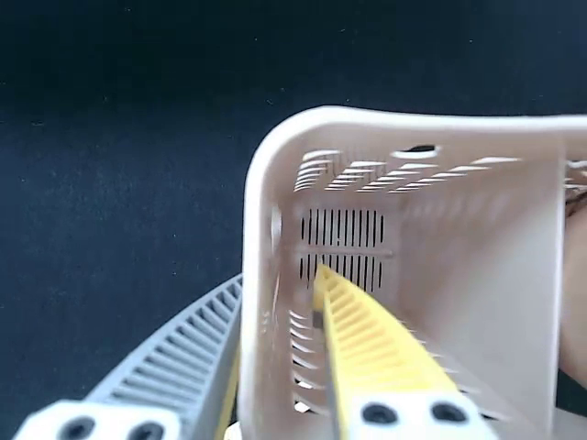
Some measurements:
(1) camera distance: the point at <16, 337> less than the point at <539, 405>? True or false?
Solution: False
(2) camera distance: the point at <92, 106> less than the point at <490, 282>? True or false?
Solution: False
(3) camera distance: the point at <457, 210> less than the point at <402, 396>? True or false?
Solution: False
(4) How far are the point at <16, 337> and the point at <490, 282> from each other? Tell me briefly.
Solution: Estimated: 24.8 cm.
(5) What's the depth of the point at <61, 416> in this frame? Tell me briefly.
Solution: Depth: 7.1 cm.
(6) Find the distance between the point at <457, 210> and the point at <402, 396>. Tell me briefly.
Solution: 12.5 cm
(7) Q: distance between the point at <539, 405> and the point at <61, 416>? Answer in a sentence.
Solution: The distance is about 13.6 cm.
